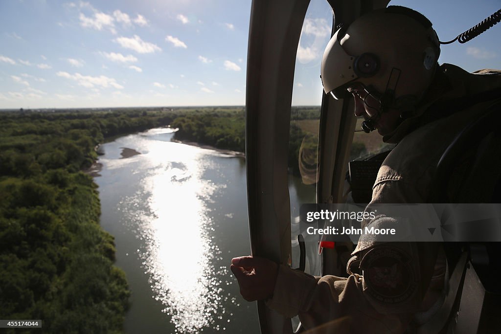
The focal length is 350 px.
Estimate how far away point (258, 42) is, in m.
0.716
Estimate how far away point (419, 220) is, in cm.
60.4
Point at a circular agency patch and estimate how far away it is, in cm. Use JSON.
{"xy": [388, 275], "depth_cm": 60.1}
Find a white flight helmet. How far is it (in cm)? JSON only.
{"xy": [383, 57], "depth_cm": 74.1}
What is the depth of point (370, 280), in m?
0.613
